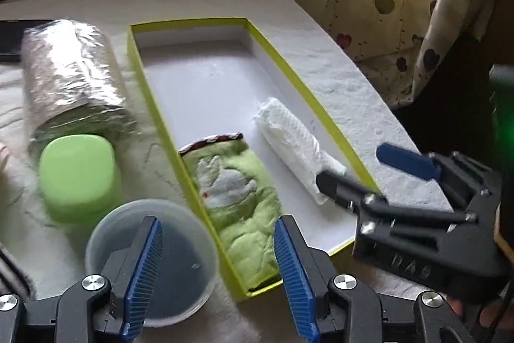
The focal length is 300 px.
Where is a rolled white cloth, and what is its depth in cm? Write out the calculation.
Pixel: (294, 138)
Opposite edges: (283, 163), (313, 134)
Span in the image = √((313 - 283)² + (163 - 134)²) = 42 px
Real span ≈ 3.7 cm
Depth = focal length × real span / span in the image = 300 × 3.7 / 42 = 26.4 cm
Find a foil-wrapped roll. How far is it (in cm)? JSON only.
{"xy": [75, 76], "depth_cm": 19.3}
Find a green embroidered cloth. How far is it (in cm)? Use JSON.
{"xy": [244, 205], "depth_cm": 19.8}
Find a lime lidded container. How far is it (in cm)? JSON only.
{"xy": [80, 176], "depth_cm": 16.3}
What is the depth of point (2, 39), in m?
0.282
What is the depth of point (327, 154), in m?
0.279
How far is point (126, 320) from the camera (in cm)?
6.8
